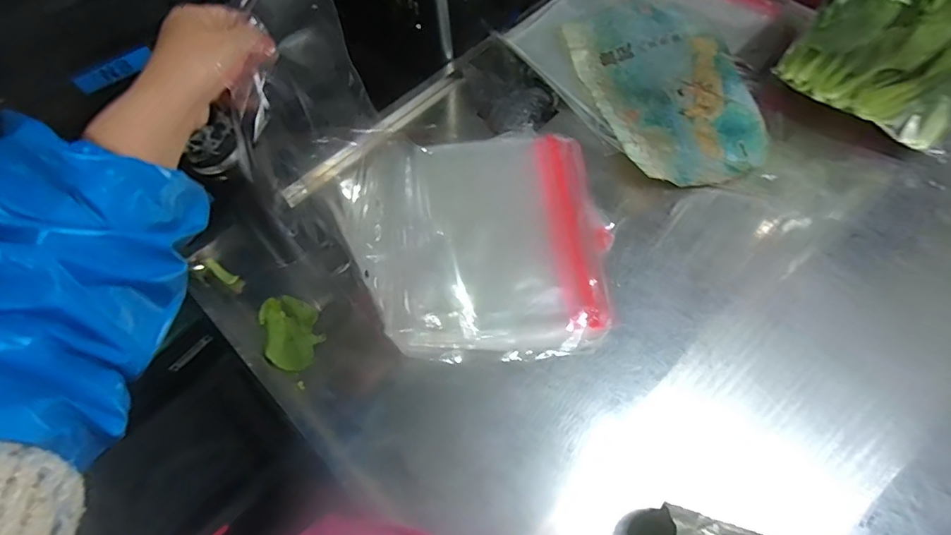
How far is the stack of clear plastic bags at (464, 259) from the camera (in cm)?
66.0
